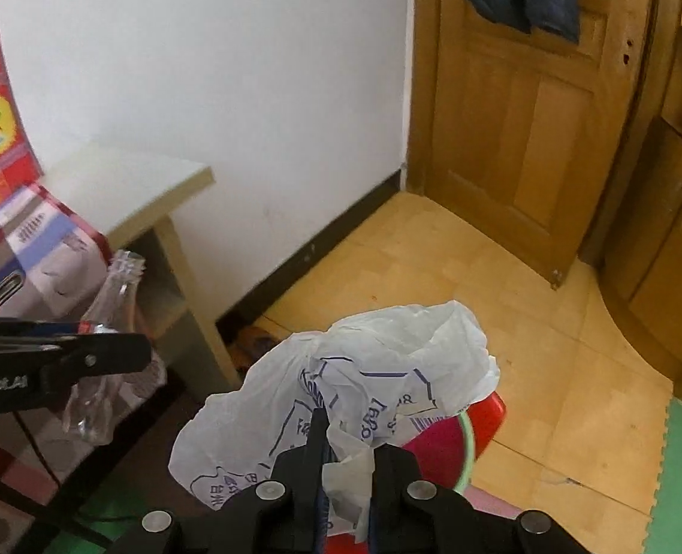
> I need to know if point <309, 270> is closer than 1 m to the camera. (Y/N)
N.
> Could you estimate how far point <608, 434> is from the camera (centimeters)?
About 83 cm.
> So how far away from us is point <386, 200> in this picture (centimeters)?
About 169 cm.
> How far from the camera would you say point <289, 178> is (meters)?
About 1.11 m.
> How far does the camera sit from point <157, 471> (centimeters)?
About 82 cm.
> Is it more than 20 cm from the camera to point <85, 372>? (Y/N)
N.
